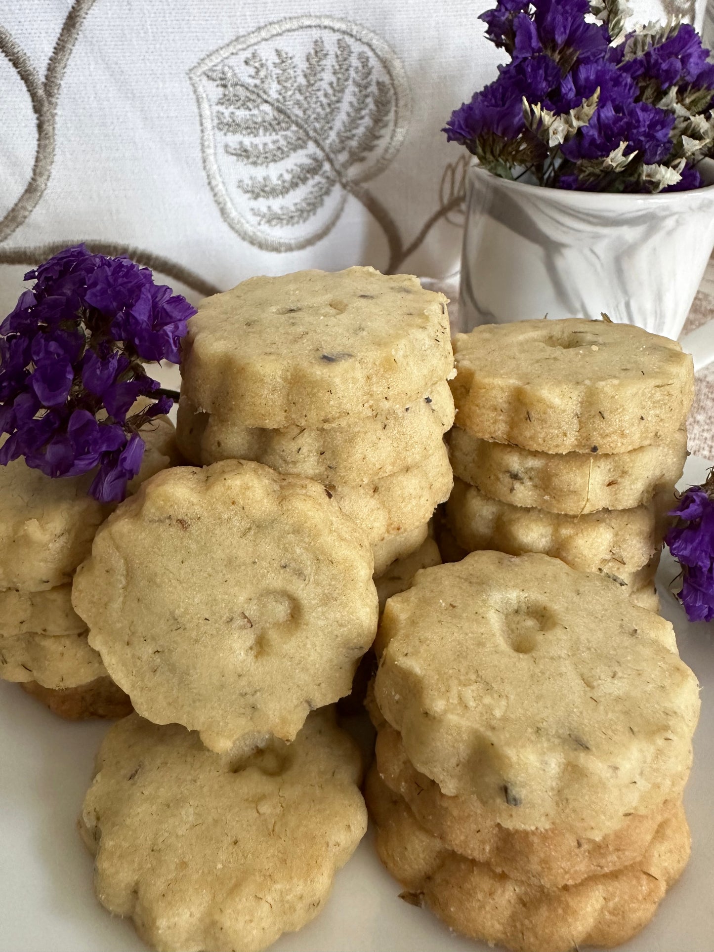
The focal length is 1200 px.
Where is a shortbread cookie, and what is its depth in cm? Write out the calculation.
Location: (537, 692)
Opposite edges: (383, 615), (688, 766)
Span in the image = √((688 − 383)² + (766 − 615)²) = 340 px
Actual span ≈ 5.9 cm
Depth = focal length × actual span ÷ span in the image = 1200 × 5.9 ÷ 340 = 20.8 cm
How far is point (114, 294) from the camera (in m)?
0.217
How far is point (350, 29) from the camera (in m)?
0.311
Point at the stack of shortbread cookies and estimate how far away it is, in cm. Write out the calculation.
Location: (328, 393)
Opposite edges: (200, 308), (451, 476)
Span in the image = √((451 − 200)² + (476 − 308)²) = 302 px
Actual span ≈ 5.7 cm
Depth = focal length × actual span ÷ span in the image = 1200 × 5.7 ÷ 302 = 22.6 cm
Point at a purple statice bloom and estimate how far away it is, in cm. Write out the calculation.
Location: (504, 101)
Opposite edges: (449, 141), (556, 64)
Span in the image = √((556 − 449)² + (141 − 64)²) = 132 px
Actual span ≈ 3.1 cm
Depth = focal length × actual span ÷ span in the image = 1200 × 3.1 ÷ 132 = 28.2 cm
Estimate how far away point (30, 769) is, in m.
0.231
